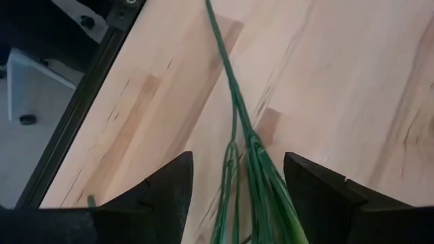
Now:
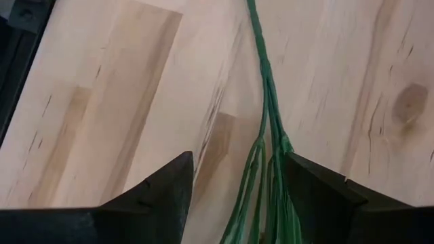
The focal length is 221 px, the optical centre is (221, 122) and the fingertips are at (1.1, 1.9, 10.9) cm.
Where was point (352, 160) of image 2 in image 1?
[387, 163]
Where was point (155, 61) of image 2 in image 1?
[216, 61]
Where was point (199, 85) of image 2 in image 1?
[251, 84]
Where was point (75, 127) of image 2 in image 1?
[145, 107]
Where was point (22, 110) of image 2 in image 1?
[106, 87]
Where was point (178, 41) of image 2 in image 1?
[238, 46]
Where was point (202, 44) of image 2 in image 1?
[258, 50]
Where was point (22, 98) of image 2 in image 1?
[108, 77]
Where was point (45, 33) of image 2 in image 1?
[131, 31]
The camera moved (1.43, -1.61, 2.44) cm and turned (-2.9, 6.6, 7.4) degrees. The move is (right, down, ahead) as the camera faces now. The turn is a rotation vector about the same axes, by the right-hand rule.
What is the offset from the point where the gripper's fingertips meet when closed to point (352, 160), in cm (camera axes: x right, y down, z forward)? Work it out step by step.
Match in image 1: (387, 163)
Lens distortion: small
With the camera's turn undone = (387, 163) rotated by (2.9, -6.6, -7.4) degrees = (352, 131)
Disparity in y = 131 − 160 = -29 px
Pixels from centre = 131 − 122 = 9 px
Depth = (focal length × move down − pixels from centre × move ahead) / disparity = (221 × (-1.61) − 9 × 2.44) / (-29) = (-355.81 − 21.96) / (-29) = -377.77 / (-29) = 13.0 cm
Right of the camera = (x − centre x) × depth / focal length = (352 − 221) × 13.0 / 221 = 7.7 cm
Down from the camera = (y − centre y) × depth / focal length = (160 − 122) × 13.0 / 221 = 2.2 cm
Offset = (right, down, depth) − fingertips = (7.7, 2.2, 13.0) − (1.1, 1.9, 10.9) = (6.6, 0.3, 2.1) cm
Between the fingers? no
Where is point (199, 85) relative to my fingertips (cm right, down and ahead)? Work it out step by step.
Match in image 1: (251, 84)
Lens distortion: small
With the camera's turn undone = (251, 84) rotated by (2.9, -6.6, -7.4) degrees = (220, 71)
Disparity in x = 220 − 199 = 21 px
Pixels from centre = 220 − 221 = -1 px
Depth = (focal length × move right − pixels from centre × move ahead) / disparity = (221 × 1.43 − (-1) × 2.44) / 21 = (316.03 − (-2.44)) / 21 = 318.47 / 21 = 15.2 cm
Right of the camera = (x − centre x) × depth / focal length = (199 − 221) × 15.2 / 221 = -1.5 cm
Down from the camera = (y − centre y) × depth / focal length = (85 − 122) × 15.2 / 221 = -2.5 cm
Offset = (right, down, depth) − fingertips = (-1.5, -2.5, 15.2) − (1.1, 1.9, 10.9) = (-2.6, -4.4, 4.3) cm
Between the fingers? no
